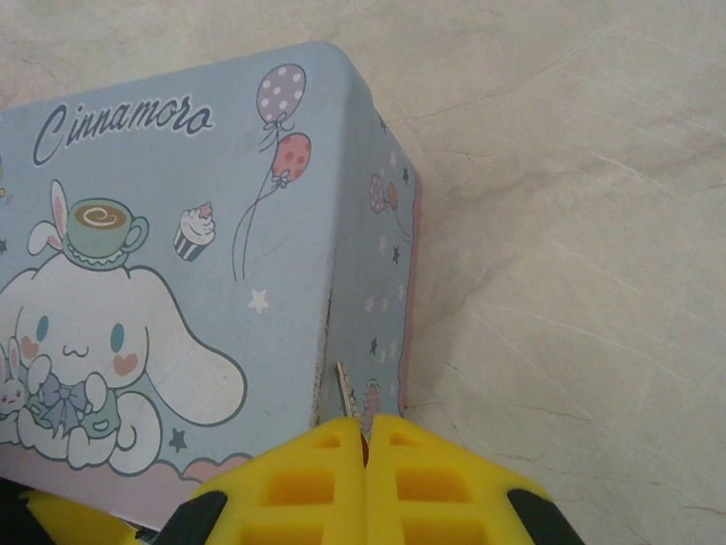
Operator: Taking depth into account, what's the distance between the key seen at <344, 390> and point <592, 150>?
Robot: 12.5 centimeters
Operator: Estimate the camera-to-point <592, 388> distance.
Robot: 14.4 centimeters
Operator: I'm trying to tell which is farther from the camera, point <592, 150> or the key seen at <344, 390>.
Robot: Point <592, 150>
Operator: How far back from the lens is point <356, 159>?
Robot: 10.9 centimeters
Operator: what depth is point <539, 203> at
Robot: 16.2 centimeters
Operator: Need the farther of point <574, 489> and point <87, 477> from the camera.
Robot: Point <574, 489>
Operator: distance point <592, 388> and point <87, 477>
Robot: 14.8 centimeters
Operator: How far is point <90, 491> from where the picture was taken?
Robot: 10.9 centimeters
